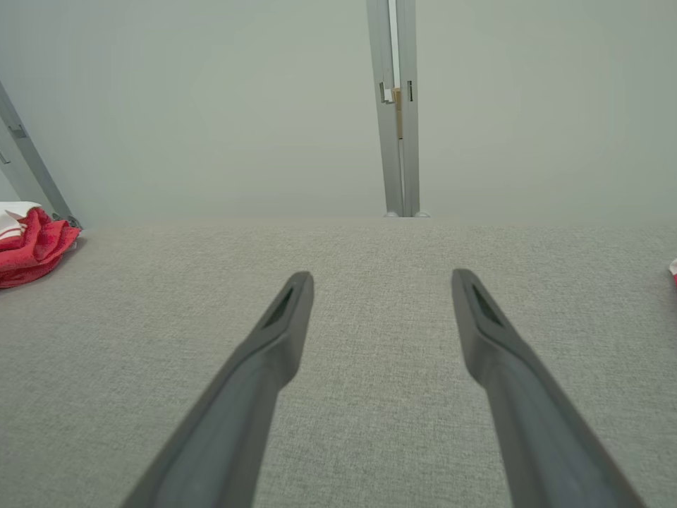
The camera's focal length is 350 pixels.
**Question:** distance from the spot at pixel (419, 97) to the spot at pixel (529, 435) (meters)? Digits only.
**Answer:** 0.664

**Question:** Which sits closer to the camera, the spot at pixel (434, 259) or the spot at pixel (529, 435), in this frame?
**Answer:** spot at pixel (529, 435)

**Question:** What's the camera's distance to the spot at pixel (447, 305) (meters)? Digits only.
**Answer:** 0.277

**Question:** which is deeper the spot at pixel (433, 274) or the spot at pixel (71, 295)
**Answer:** spot at pixel (71, 295)

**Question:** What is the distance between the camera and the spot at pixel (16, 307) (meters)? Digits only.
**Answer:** 0.390

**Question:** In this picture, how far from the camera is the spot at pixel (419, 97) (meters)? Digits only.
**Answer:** 0.627

